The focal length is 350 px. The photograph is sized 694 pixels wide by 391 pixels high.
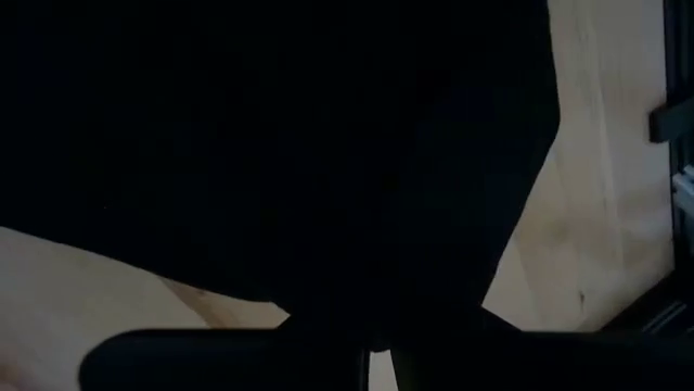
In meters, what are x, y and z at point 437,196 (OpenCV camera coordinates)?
(0.044, -0.001, 0.177)

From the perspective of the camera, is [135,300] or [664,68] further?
[664,68]

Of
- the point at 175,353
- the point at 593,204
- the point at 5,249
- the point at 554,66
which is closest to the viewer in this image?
the point at 175,353

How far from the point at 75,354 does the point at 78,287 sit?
3.5 cm

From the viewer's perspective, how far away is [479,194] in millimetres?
183

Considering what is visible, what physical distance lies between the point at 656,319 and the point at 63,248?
443mm

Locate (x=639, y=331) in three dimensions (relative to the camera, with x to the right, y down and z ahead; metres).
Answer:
(0.260, 0.120, 0.312)

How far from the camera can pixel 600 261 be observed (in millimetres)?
282

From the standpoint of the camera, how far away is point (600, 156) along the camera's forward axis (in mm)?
243

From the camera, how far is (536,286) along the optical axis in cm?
26.2

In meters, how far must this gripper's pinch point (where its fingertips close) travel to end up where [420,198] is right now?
0.073

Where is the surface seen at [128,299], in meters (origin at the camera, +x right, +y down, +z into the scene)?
(-0.103, 0.047, 0.162)

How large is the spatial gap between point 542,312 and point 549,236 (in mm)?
69

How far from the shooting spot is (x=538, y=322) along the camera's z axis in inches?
10.90

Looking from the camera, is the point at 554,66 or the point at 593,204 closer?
the point at 554,66

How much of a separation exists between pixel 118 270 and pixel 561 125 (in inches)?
10.19

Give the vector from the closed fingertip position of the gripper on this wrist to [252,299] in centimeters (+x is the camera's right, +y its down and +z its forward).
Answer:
(-5.7, 2.9, 6.0)

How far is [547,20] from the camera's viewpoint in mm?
184

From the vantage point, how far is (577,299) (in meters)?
0.287

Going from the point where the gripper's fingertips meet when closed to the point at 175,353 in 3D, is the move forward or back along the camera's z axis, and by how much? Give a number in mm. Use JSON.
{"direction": "back", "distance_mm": 74}

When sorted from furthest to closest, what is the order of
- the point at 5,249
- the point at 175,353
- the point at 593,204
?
the point at 593,204, the point at 5,249, the point at 175,353

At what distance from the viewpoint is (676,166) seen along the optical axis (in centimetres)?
27.8

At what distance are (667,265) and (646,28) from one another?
22.3 centimetres

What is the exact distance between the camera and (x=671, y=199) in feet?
0.958

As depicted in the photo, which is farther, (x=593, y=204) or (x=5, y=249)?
(x=593, y=204)

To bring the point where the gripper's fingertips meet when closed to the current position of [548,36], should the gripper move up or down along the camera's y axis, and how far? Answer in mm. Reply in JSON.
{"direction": "up", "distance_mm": 106}

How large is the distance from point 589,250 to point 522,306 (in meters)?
0.071
